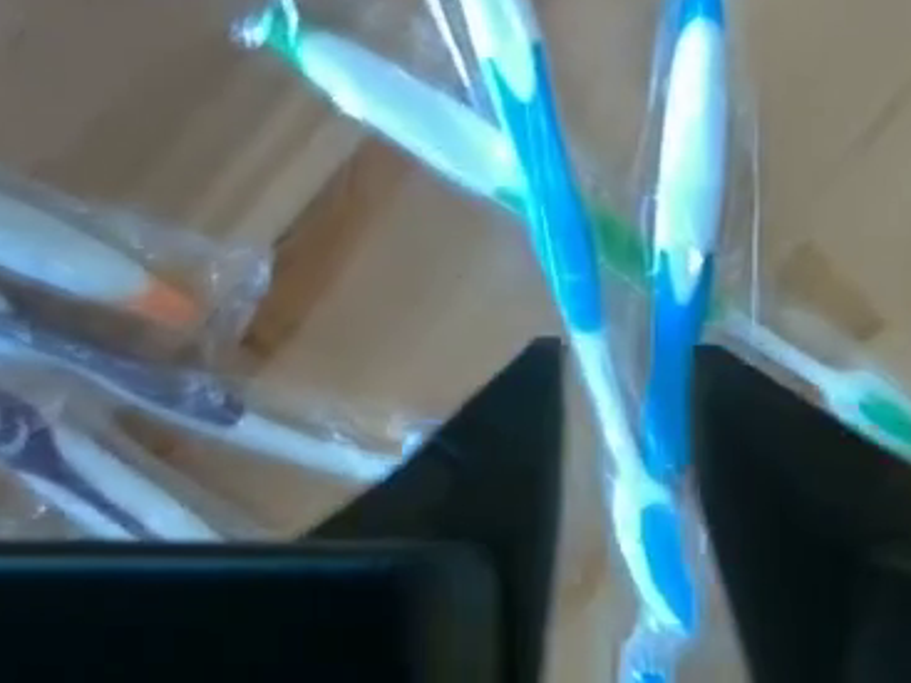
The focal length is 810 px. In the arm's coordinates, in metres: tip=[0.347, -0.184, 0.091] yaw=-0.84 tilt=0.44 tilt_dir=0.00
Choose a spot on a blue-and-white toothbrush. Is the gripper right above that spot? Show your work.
Blue-and-white toothbrush: pixel (686, 212)
Spot straight below the gripper: (492, 318)
Error right in the picture: about 0.038 m
Error up in the picture: about 0.024 m
Picture right, in the arm's axes = (cos(yaw), sin(yaw)) = (cos(-0.84), sin(-0.84)) = (0.667, -0.745)
Picture up, in the arm's axes = (-sin(yaw), cos(yaw)) = (0.745, 0.667)
Move = error right * picture right + error up * picture up = 0.038 * (0.667, -0.745) + 0.024 * (0.745, 0.667) = (0.043, -0.012) m
Goal = tip + move = (0.347, -0.184) + (0.043, -0.012) = (0.390, -0.196) m
Distance to move = sqrt(0.043^2 + (-0.012)^2) = 0.045 m
Lined up (within 0.02 m)? 0.045 >= 0.02, so no
